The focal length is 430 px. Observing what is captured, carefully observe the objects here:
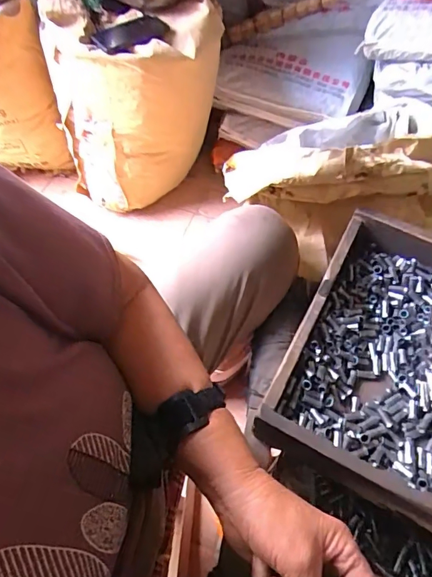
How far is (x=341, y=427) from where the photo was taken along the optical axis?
519mm

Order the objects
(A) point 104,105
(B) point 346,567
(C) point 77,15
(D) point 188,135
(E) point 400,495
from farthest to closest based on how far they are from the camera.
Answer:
(D) point 188,135 → (A) point 104,105 → (C) point 77,15 → (E) point 400,495 → (B) point 346,567

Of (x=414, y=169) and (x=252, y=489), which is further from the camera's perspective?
(x=414, y=169)

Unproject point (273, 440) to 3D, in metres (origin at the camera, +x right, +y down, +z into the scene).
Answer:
(0.066, 0.177, 0.497)

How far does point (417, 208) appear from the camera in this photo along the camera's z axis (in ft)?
2.272

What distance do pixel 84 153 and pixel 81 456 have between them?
0.889m

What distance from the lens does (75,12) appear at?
2.636 ft

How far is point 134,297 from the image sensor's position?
400mm

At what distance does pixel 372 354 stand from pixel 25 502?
474 millimetres

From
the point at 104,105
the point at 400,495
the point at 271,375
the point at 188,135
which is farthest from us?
the point at 188,135

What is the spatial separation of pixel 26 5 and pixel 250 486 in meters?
0.925

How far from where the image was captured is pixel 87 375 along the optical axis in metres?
0.316

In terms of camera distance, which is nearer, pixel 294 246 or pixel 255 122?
pixel 294 246

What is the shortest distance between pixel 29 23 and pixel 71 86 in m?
0.129

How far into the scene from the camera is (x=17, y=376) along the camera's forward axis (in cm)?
25.0

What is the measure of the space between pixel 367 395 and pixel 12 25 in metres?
0.919

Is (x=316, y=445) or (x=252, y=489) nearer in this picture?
(x=252, y=489)

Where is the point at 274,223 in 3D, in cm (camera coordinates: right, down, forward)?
(8.1, -8.9, 60.1)

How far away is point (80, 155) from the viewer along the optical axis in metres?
1.048

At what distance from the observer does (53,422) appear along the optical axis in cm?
27.3

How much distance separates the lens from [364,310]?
61.6 centimetres

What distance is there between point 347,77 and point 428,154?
0.583m

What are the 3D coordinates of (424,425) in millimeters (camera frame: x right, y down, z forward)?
(258, 170, 538)
